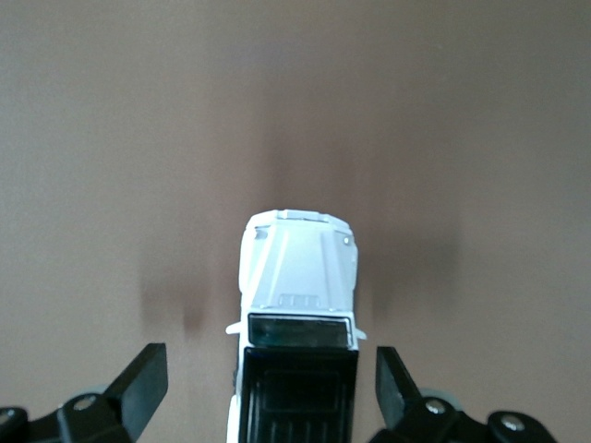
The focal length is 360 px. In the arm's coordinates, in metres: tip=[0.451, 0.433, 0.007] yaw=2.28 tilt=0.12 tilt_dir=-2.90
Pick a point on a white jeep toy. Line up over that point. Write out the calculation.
White jeep toy: at (294, 378)
Spot straight below the gripper: (274, 353)
Offset right in the image ≈ 0.008 m
Offset up in the image ≈ 0.003 m
Image right, in the arm's axes = (cos(yaw), sin(yaw)) = (cos(2.28), sin(2.28)) = (-0.651, 0.759)
Image up, in the arm's axes = (-sin(yaw), cos(yaw)) = (-0.759, -0.651)
Move = offset right * image right + offset up * image up = 0.008 * (-0.651, 0.759) + 0.003 * (-0.759, -0.651) = (-0.007, 0.004) m
New position = tip + move = (0.451, 0.433) + (-0.007, 0.004) = (0.444, 0.437) m
Distance to move = sqrt((-0.007)^2 + 0.004^2) = 0.008 m
Lined up to begin with (within 0.02 m)? 0.008 < 0.02, so yes
